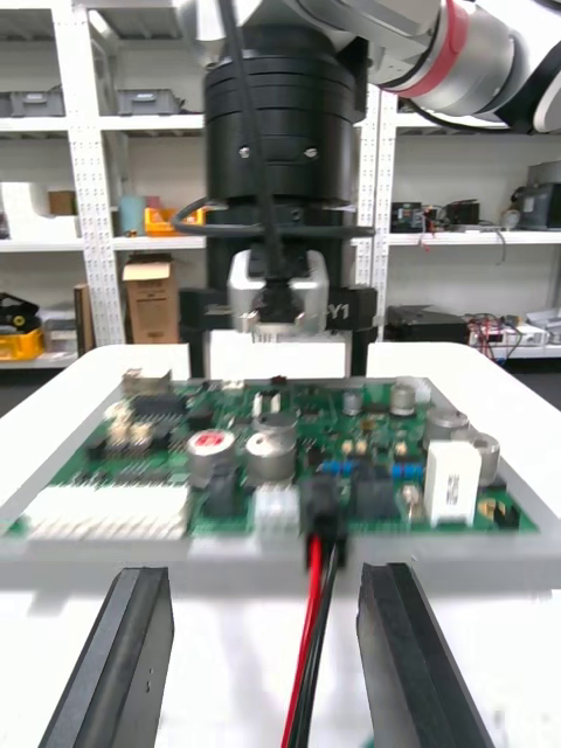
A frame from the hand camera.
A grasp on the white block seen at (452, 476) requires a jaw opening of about 1.7 cm.
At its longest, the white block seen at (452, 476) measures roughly 2.8 cm.
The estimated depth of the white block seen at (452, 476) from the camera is 16.2 cm.
